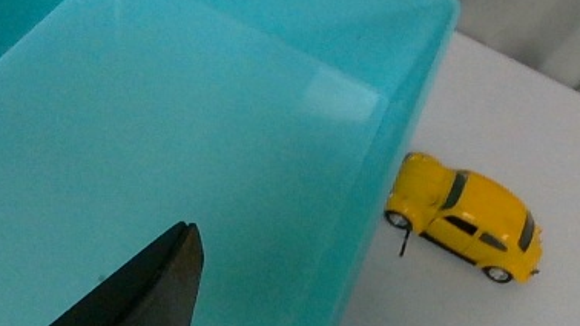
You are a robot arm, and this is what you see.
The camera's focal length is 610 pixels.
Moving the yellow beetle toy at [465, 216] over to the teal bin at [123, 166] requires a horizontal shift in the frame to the left.
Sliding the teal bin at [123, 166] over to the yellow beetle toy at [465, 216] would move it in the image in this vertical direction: down.
